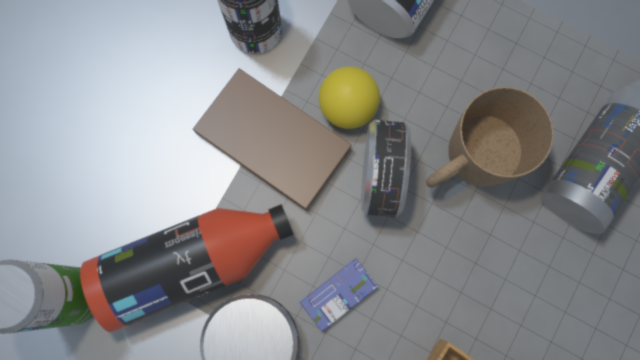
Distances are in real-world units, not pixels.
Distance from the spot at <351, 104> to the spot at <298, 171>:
8.1 cm
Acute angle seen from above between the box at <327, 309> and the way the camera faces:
53°
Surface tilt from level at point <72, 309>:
90°
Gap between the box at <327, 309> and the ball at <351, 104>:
12.0 cm
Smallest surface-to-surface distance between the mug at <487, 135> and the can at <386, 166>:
2.0 cm
